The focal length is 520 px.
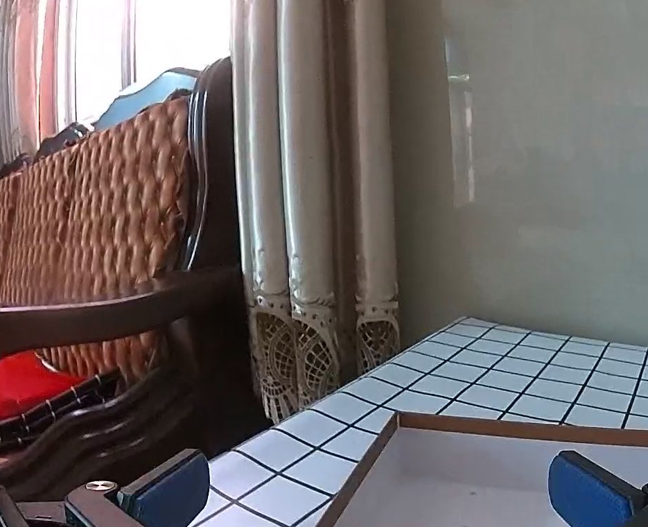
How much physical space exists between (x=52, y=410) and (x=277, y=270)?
0.385 meters

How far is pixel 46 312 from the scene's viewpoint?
1.642 feet

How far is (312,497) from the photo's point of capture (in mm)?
286

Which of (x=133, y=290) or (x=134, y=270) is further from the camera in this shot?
(x=134, y=270)

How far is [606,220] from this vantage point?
0.523 meters

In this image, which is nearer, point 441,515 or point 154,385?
point 441,515

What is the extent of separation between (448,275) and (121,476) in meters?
0.504

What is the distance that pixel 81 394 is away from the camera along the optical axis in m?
0.698

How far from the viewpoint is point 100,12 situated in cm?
141.1

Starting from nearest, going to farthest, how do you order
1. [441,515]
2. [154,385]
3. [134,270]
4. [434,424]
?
[441,515]
[434,424]
[154,385]
[134,270]

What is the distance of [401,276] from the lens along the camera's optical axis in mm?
707

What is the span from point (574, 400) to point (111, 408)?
1.882 ft

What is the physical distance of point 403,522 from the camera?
250 millimetres

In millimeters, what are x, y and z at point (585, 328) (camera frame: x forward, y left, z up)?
(551, -306, -71)

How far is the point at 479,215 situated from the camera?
625 millimetres

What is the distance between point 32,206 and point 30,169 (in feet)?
0.502

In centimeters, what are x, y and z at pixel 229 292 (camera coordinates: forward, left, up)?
(71.3, 13.1, -3.8)

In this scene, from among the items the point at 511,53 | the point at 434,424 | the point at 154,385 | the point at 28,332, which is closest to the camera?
the point at 434,424

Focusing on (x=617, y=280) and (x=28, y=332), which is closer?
(x=28, y=332)

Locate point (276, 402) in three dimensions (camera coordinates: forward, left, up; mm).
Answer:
(677, 65, -185)

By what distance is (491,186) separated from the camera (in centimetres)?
60.9

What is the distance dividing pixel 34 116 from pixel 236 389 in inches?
55.90

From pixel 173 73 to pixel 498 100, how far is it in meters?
0.582
